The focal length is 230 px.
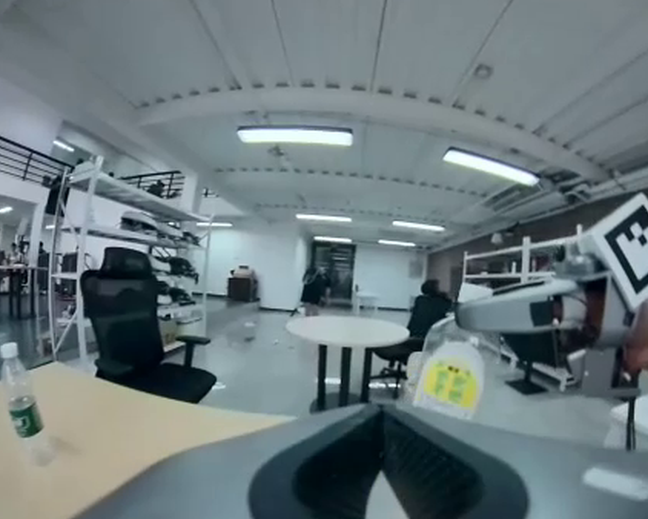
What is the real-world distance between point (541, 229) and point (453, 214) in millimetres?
1792

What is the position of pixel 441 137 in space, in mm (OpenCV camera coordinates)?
(1254, -1430, 2291)

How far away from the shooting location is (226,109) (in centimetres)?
202.6

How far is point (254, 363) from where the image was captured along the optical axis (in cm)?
262.6

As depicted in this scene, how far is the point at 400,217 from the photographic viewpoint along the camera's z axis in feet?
15.703

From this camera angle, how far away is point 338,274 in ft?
17.857

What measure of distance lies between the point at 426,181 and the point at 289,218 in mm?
3103

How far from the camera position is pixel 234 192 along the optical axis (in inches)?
181.11

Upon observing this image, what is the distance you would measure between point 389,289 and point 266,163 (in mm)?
3722

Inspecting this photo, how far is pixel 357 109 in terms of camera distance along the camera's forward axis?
1893 mm

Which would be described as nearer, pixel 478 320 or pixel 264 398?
pixel 478 320

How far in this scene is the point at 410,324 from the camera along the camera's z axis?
2289 mm

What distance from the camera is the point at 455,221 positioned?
14.950ft

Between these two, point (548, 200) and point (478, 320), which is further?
point (548, 200)

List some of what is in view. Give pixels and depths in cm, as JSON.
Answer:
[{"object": "held bottle", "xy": [449, 378], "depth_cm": 16.1}]

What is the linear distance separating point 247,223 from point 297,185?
6.327ft

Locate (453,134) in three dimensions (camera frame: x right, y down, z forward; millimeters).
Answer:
(1303, -1386, 2106)

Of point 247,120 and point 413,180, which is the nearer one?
point 247,120
